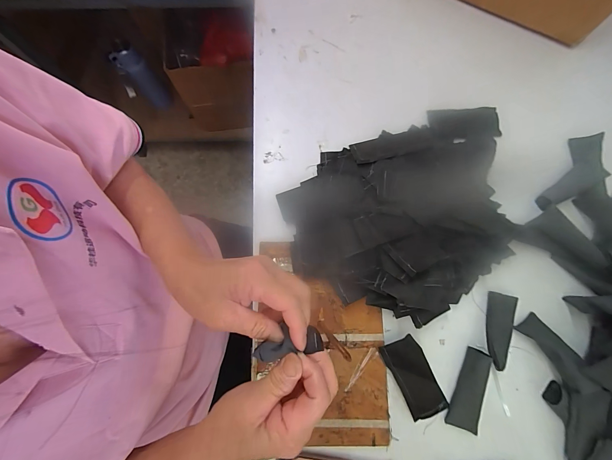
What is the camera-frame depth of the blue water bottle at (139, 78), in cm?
101.6
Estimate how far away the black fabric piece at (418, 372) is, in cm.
38.7
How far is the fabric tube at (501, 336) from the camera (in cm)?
39.8
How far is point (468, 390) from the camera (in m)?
0.369
